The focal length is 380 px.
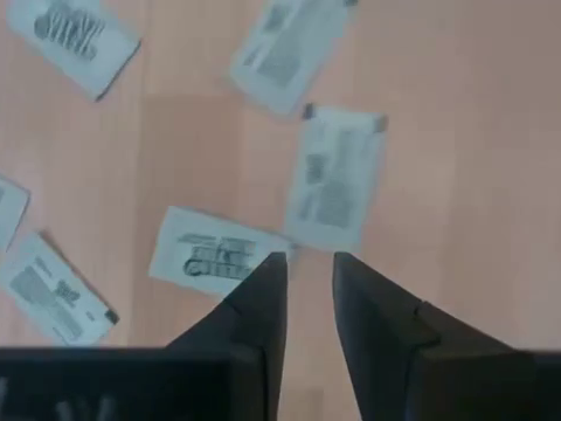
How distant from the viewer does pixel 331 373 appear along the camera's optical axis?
0.582 ft

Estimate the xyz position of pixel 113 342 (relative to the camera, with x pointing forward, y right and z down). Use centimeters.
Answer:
(18.3, -8.2, 6.5)

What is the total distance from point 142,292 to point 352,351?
5.11 inches

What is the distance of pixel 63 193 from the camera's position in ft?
0.590

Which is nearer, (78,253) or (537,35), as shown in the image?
(537,35)

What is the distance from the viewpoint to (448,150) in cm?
16.7

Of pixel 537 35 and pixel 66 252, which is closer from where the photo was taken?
pixel 537 35

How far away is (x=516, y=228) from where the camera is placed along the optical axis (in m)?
0.167

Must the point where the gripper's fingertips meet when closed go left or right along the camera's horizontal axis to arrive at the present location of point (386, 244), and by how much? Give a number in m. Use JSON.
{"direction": "right", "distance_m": 0.041}

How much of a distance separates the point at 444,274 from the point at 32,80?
21.2 cm

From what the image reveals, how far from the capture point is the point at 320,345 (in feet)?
0.581

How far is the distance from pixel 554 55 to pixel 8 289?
0.894ft

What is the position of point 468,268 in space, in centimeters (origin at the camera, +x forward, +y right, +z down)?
(17.0, 8.3, 2.5)

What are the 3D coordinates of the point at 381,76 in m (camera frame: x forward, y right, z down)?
(0.166, 0.044, -0.058)

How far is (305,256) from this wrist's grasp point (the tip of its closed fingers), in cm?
6.5

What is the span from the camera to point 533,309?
169mm

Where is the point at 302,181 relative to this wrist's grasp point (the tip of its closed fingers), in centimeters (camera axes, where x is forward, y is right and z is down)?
(6.2, 0.3, -3.1)

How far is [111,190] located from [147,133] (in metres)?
0.032

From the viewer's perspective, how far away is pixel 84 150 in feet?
0.582

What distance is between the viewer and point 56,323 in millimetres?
185

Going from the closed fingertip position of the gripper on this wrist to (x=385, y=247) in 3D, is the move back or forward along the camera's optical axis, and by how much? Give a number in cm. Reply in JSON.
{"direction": "forward", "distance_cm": 6.2}

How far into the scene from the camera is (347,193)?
0.561 ft

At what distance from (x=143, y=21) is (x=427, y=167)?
144mm

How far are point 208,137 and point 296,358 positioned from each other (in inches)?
4.34
